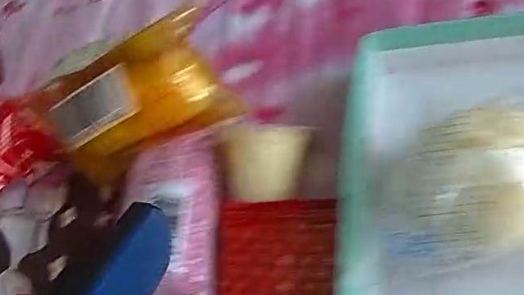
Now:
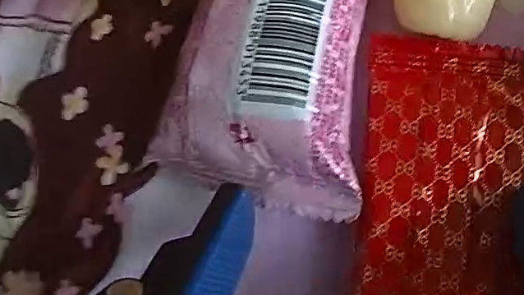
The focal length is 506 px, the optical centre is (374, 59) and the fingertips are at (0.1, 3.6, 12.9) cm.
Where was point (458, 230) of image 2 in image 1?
out of view
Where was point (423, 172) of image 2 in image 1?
[253, 292]
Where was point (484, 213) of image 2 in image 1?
out of view
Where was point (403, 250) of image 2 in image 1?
out of view
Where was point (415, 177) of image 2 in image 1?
out of view
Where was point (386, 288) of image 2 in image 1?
out of view
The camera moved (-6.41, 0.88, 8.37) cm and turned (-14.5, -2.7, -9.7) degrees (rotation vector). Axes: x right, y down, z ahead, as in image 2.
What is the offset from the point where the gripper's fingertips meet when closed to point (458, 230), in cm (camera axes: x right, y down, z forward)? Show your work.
Same point in image 1: out of view, so can't triangulate
Estimated depth: about 11.8 cm
Right of the camera: about 2.0 cm
Down from the camera: about 4.2 cm
From the fingertips = (right, down, depth) - fingertips = (2.0, 4.2, 11.8) - (0.1, 3.6, 12.9) = (1.9, 0.6, -1.1) cm
Is that point where the fingertips would close? yes
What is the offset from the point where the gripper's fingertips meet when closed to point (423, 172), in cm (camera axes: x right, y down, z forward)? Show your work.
Same point in image 1: (253, 292)
Lens distortion: too large to triangulate
Estimated depth: about 12.4 cm
Right of the camera = (x - centre x) * depth / focal length = (423 - 374) * 12.4 / 506 = 1.2 cm
Down from the camera = (y - centre y) * depth / focal length = (172 - 59) * 12.4 / 506 = 2.8 cm
From the fingertips = (right, down, depth) - fingertips = (1.2, 2.8, 12.4) - (0.1, 3.6, 12.9) = (1.1, -0.8, -0.5) cm
Is that point where the fingertips would close? yes
